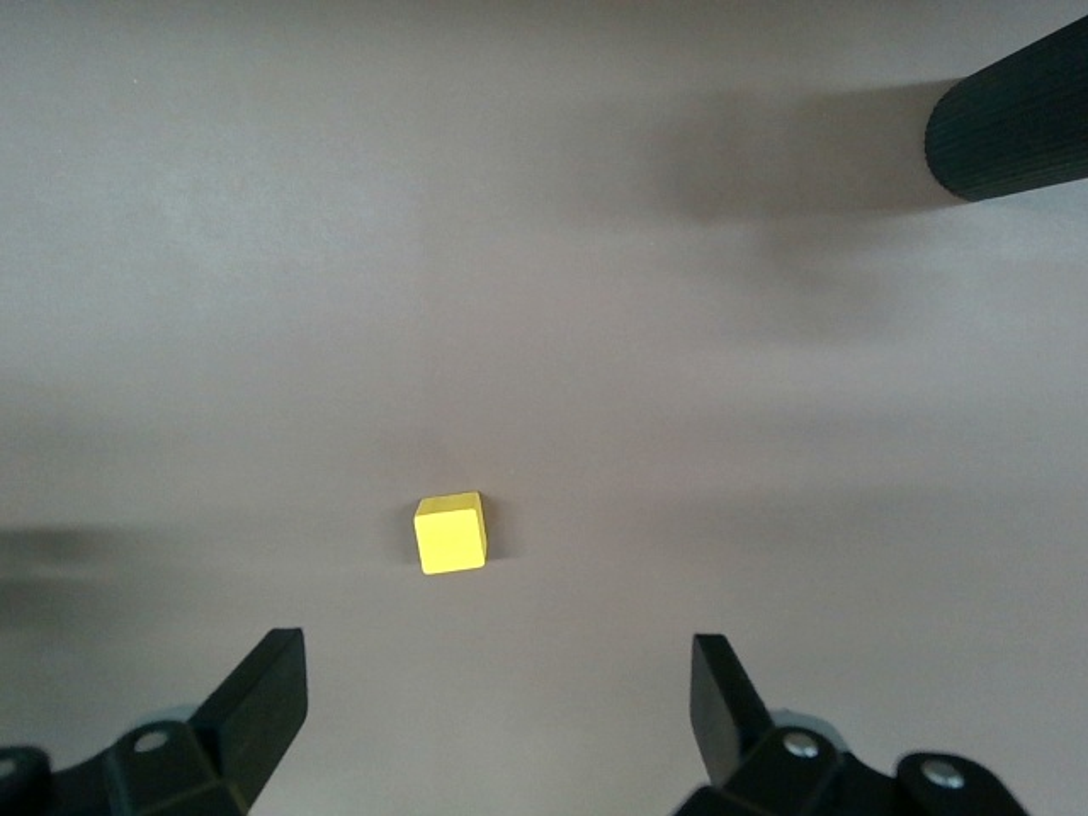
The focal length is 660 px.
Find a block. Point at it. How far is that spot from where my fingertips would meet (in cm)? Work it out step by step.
Where the fingertips would meet: at (504, 650), depth ~ 16.4 cm
Block: at (451, 532), depth ~ 51.5 cm
Ahead = object depth - fingertip depth = 51.5 - 16.4 = 35.1 cm
Right of the fingertips ~ -6.5 cm
Down from the fingertips ~ 3.6 cm
Distance = sqrt(ahead**2 + right**2 + down**2) = sqrt(35.1**2 + (-6.5)**2 + 3.6**2) = 35.9 cm
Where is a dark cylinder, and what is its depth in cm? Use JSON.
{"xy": [1012, 119], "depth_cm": 41.1}
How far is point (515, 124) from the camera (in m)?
0.508
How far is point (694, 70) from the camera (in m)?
0.504
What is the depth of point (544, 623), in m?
0.587
